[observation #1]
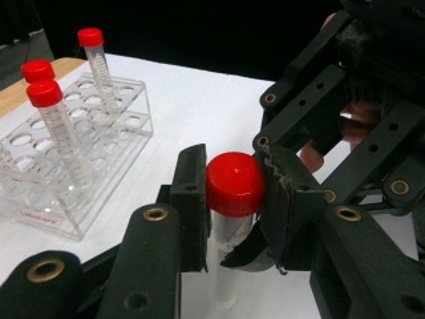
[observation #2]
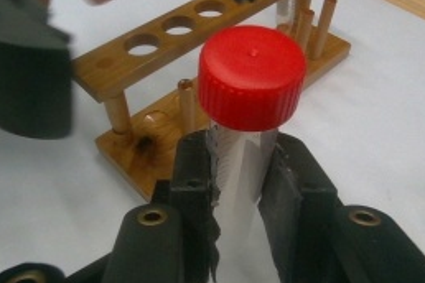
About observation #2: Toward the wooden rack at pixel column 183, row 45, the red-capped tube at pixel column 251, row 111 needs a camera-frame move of 1.9 cm to the left, 5.5 cm up and 16.4 cm forward.
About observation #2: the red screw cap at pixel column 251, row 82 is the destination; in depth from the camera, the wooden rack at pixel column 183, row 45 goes closer
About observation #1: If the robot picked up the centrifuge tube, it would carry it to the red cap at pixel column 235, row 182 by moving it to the right in the frame.
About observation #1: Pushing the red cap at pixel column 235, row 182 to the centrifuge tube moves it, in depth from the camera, farther
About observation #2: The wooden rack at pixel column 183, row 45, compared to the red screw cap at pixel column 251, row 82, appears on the left side in the image.
